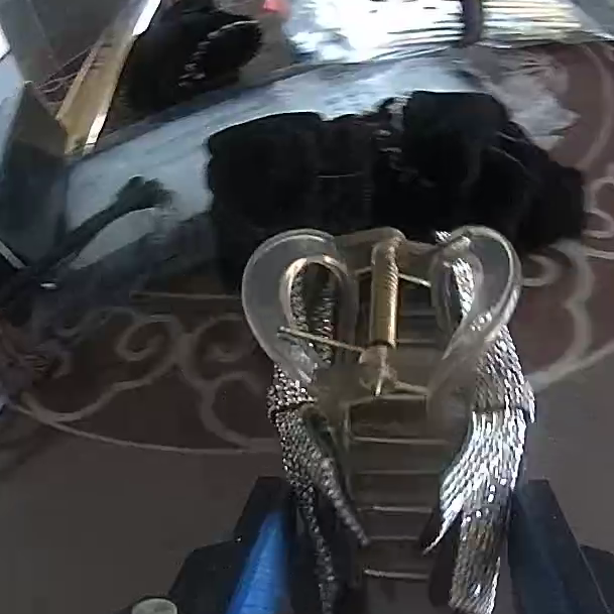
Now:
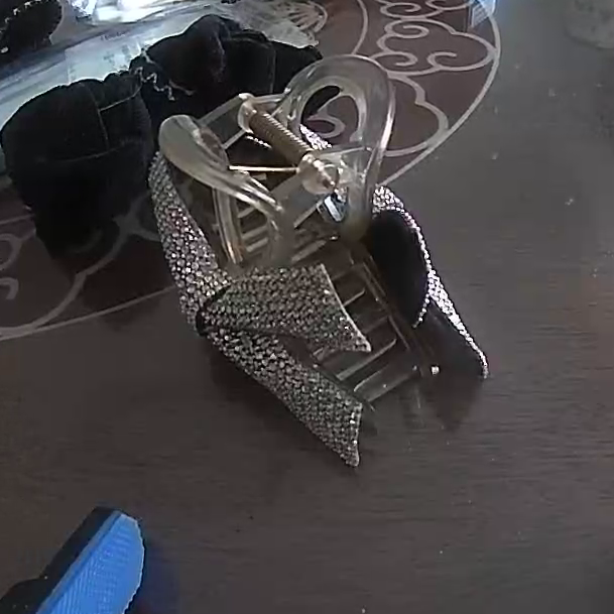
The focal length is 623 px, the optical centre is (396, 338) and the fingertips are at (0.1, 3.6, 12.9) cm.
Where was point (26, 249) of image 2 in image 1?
[254, 336]
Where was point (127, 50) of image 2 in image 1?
[353, 97]
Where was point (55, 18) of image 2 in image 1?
[257, 43]
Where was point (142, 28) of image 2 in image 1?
[368, 71]
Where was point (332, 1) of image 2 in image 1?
[562, 53]
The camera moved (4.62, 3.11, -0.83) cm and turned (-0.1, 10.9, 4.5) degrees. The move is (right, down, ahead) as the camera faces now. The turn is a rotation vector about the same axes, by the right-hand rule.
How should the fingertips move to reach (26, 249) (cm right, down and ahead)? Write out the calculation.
Match in image 1: (254, 336)
Lens distortion: too large to triangulate
Depth by eye: about 16.5 cm
Right of the camera: about -11.3 cm
Down from the camera: about -2.7 cm
Offset = (right, down, depth) - fingertips = (-11.3, -2.7, 16.5) - (0.1, 3.6, 12.9) = (-11.4, -6.3, 3.6) cm
Between the fingers? no
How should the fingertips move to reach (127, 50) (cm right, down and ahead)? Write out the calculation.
Match in image 1: (353, 97)
Lens distortion: too large to triangulate
Depth by eye: about 21.5 cm
Right of the camera: about -10.8 cm
Down from the camera: about -11.6 cm
Offset = (right, down, depth) - fingertips = (-10.8, -11.6, 21.5) - (0.1, 3.6, 12.9) = (-10.9, -15.2, 8.6) cm
Between the fingers? no
